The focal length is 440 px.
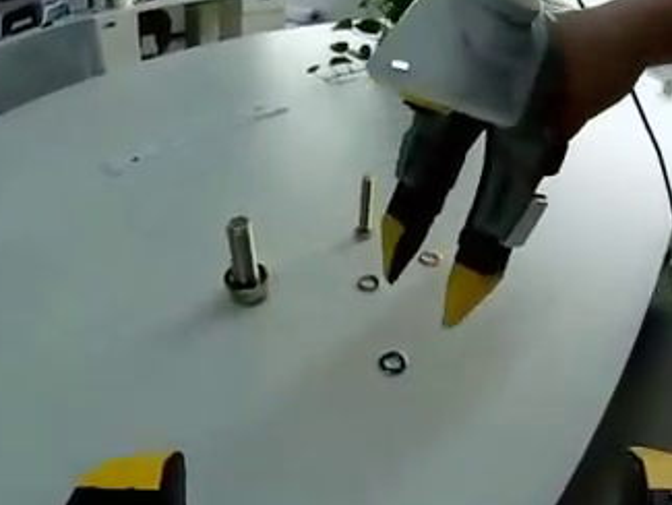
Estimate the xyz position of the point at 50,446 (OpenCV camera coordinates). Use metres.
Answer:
(-0.192, 0.122, 0.222)

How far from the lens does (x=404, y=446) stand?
237mm

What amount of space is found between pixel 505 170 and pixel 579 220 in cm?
29.5

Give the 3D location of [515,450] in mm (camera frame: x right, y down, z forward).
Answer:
(107, 120, 230)

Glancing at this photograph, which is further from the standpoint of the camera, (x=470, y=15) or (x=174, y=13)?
(x=174, y=13)

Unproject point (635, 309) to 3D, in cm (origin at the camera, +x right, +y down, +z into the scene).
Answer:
(26.6, 5.0, 32.3)

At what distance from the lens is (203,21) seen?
2.631m

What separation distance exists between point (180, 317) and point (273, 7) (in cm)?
308.6

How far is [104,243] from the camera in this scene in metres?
0.390

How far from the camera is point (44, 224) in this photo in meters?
0.417

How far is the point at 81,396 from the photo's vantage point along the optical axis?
0.255m

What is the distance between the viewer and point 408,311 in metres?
0.326

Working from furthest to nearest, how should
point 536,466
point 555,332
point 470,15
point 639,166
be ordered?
point 639,166 → point 555,332 → point 536,466 → point 470,15

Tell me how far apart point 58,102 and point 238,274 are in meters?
0.805

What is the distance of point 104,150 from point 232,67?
0.436 metres

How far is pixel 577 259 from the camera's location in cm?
37.9

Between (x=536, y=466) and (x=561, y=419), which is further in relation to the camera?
(x=561, y=419)

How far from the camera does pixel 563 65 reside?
0.188 meters

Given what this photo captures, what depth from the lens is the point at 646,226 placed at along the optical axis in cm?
43.1

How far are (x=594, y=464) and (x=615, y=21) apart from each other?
26.9cm

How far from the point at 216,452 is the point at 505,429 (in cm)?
17.8

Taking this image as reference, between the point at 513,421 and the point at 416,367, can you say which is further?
the point at 416,367

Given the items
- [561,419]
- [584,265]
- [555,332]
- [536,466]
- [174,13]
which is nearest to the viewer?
[536,466]
